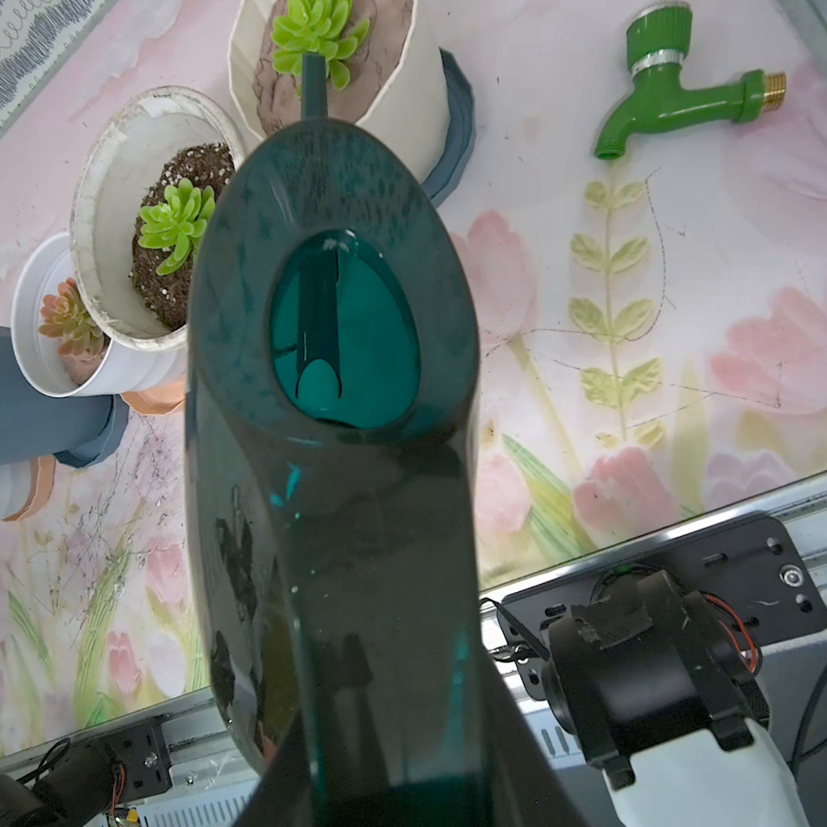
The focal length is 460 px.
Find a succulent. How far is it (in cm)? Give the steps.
Pixel: (174, 219)
Edges: (149, 248), (213, 191)
Span in pixels = √((213 − 149)² + (248 − 191)²) = 86 px
Physical span ≈ 5.9 cm
Depth = focal length × physical span ÷ span in pixels = 460 × 5.9 ÷ 86 = 31.6 cm
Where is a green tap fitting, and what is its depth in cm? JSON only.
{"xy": [661, 107], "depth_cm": 31.0}
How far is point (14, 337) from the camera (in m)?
0.407
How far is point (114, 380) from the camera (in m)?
0.391
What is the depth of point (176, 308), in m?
0.353
